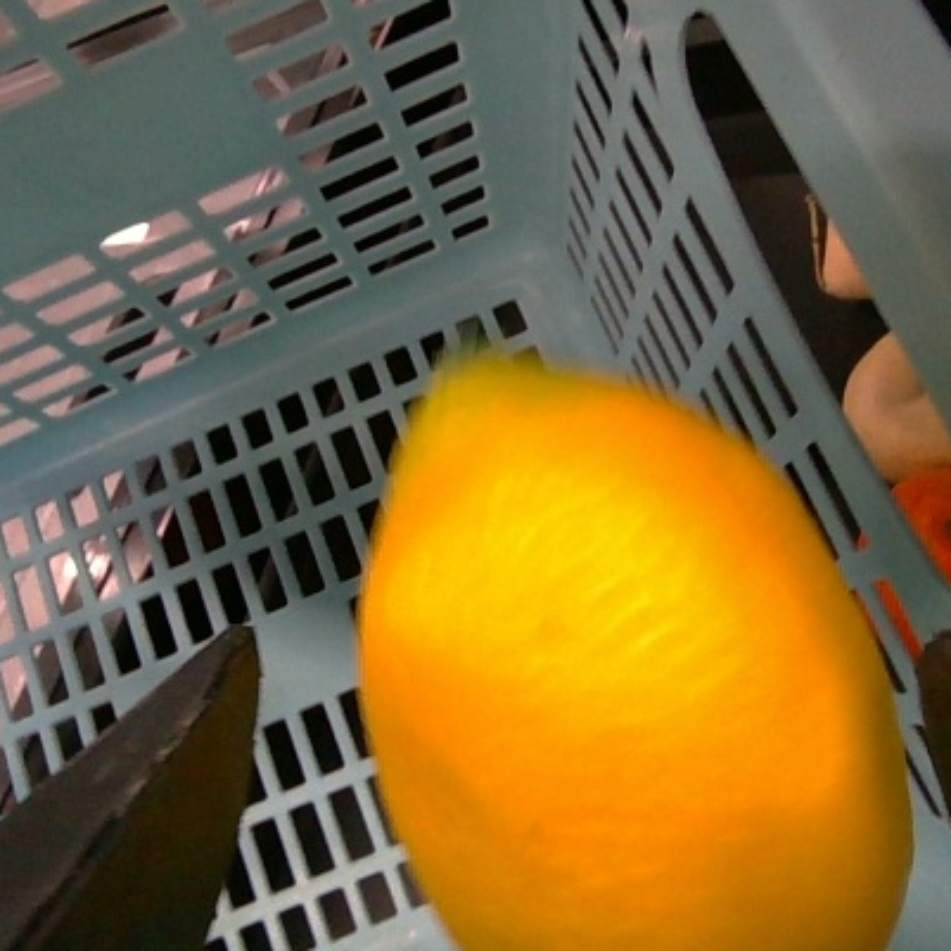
**Based on this wrist cam shot, is the pale blue basket at pixel x=105, y=231 left of where the TCP is now?
A) No
B) Yes**
B) Yes

